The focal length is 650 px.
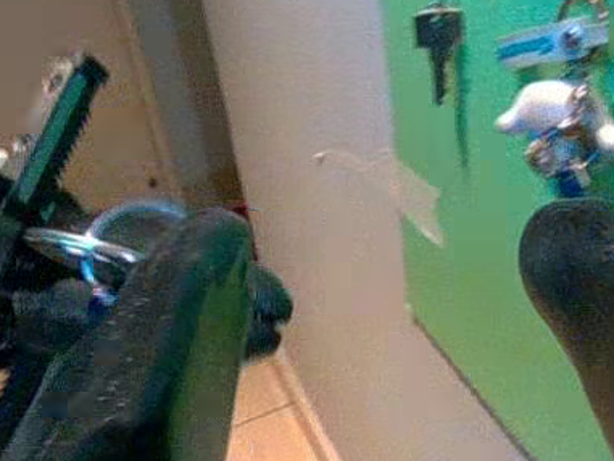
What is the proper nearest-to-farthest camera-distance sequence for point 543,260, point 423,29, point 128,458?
point 128,458, point 543,260, point 423,29

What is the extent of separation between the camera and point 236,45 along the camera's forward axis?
0.850 meters

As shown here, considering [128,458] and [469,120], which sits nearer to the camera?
[128,458]

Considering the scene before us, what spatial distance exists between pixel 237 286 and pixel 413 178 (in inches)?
14.16

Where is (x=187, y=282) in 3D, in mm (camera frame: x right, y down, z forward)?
(-14, 6, 78)

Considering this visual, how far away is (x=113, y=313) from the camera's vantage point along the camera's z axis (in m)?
0.074

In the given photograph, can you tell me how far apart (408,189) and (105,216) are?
320 mm

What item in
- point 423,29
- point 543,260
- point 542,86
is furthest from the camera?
point 423,29

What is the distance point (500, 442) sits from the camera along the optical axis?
1.458ft

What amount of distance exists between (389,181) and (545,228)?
0.399 m

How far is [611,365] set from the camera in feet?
0.254

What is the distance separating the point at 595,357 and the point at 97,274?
0.105 metres

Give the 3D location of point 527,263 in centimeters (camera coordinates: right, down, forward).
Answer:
(3.4, 0.5, 9.9)

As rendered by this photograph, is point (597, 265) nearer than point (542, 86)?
Yes

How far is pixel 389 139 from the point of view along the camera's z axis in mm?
468

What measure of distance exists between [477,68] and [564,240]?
25.1cm

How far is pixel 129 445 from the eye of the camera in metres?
0.061

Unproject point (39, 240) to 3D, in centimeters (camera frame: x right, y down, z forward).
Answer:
(-6.6, 0.2, 16.4)

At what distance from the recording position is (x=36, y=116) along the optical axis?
17.5cm

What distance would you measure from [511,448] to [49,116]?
372mm

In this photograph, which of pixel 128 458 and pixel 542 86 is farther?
pixel 542 86

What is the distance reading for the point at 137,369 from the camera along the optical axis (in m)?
0.066

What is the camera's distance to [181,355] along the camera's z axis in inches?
2.70
